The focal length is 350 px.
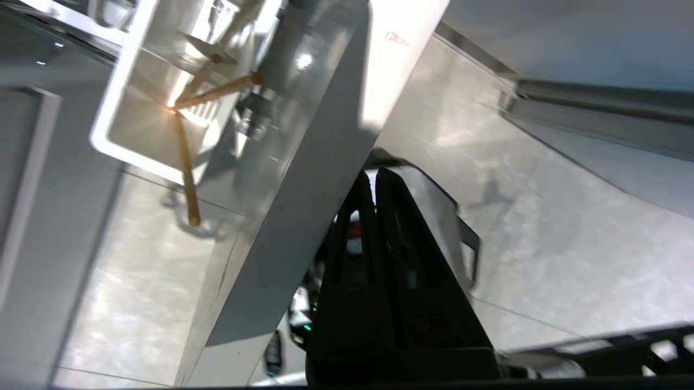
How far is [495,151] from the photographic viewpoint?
977 mm

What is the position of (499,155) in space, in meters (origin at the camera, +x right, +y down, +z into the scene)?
(0.431, -0.121, 0.983)

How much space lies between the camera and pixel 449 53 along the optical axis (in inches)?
34.17

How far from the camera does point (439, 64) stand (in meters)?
0.87

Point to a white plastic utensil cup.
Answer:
(140, 103)

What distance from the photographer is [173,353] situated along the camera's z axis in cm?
98.4

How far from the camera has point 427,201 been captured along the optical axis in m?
0.71

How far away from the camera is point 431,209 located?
71.6cm

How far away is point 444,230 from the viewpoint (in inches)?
28.31

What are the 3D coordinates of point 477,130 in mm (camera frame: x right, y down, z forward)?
(355, -182, 945)

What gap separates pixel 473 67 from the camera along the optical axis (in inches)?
34.92
